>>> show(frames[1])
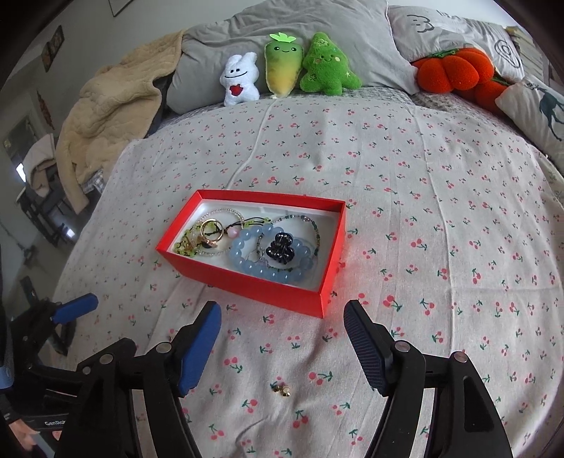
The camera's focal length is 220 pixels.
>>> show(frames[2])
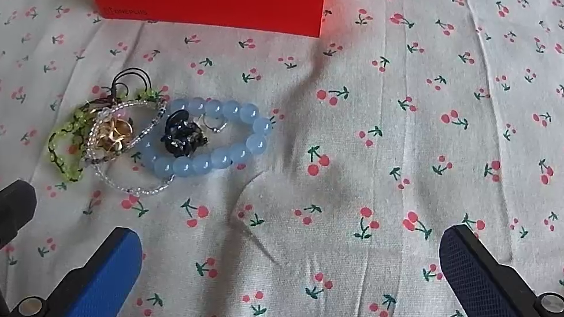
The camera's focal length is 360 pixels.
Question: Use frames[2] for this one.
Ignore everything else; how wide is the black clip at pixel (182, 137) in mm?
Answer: 24mm, roughly.

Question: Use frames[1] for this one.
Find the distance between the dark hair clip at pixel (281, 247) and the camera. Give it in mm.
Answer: Roughly 178mm.

